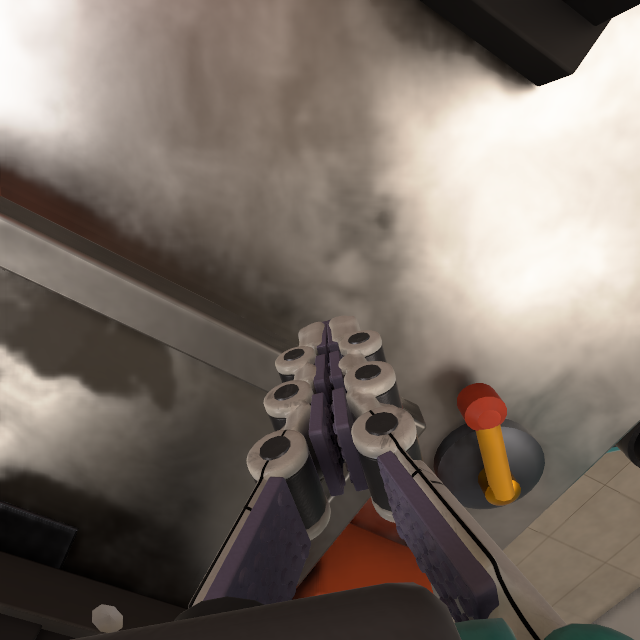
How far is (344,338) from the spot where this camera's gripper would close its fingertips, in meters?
0.016

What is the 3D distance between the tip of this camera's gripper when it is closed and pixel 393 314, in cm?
14.6

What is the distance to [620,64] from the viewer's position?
225mm

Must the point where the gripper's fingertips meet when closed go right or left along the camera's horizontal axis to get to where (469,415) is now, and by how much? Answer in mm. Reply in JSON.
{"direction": "right", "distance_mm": 100}

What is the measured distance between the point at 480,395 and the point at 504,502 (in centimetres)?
10.1

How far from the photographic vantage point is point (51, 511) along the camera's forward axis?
29.9 cm

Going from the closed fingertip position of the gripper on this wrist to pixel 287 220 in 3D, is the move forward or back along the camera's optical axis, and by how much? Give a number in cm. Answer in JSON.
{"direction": "forward", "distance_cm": 11.0}

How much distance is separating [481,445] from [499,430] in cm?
1.9

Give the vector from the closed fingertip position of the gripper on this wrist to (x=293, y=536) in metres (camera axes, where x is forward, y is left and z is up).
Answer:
(-0.065, 0.011, -0.032)

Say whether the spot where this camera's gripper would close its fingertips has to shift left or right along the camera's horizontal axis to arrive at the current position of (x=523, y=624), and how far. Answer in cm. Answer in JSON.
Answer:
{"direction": "right", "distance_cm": 2.3}

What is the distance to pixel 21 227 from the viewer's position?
0.196 meters

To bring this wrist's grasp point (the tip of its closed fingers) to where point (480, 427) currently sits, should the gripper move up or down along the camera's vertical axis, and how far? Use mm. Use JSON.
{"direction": "down", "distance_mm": 60}

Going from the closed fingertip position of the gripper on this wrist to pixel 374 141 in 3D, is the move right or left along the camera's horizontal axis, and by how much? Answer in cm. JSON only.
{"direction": "right", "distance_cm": 2.9}

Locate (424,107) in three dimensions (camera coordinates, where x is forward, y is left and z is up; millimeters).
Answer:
(233, -64, 130)

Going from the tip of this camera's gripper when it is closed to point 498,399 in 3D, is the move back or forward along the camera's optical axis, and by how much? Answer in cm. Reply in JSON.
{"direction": "forward", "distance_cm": 11.8}

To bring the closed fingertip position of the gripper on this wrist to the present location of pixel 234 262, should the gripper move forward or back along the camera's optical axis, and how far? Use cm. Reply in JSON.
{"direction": "forward", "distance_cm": 12.1}

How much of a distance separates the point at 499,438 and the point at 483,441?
0.011 metres

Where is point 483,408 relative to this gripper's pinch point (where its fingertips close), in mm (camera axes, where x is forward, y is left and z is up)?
(116, -108, -45)

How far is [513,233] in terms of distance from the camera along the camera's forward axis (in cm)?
26.2

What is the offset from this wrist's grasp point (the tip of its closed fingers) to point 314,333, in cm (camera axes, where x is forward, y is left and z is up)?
(0.0, 0.8, 1.1)
